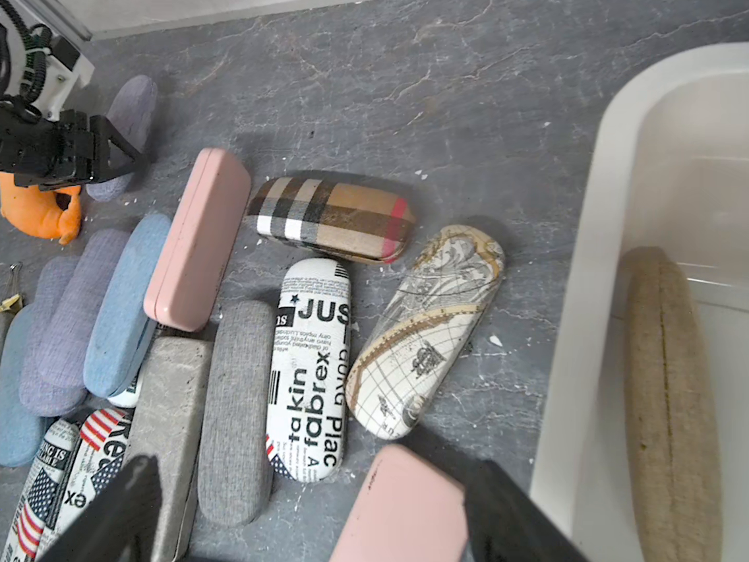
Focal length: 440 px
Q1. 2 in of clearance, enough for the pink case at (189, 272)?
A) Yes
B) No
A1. B) No

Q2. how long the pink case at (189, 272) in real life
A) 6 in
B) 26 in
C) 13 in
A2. A) 6 in

